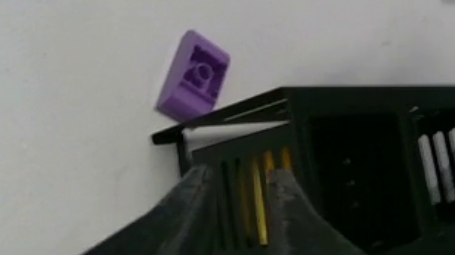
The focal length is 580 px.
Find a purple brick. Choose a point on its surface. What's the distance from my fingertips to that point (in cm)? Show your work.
Where the fingertips would meet: pixel (239, 181), depth ≈ 14.9 cm
Purple brick: pixel (201, 65), depth ≈ 39.8 cm
Forward = object depth - fingertip depth = 39.8 - 14.9 = 24.9 cm
Right of the fingertips ≈ -3.5 cm
Down from the fingertips ≈ -5.1 cm
Distance = √(forward² + right² + down²) = √(24.9² + (-3.5)² + (-5.1)²) = 25.7 cm
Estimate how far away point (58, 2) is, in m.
0.356
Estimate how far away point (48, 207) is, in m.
0.325
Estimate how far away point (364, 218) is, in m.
0.368
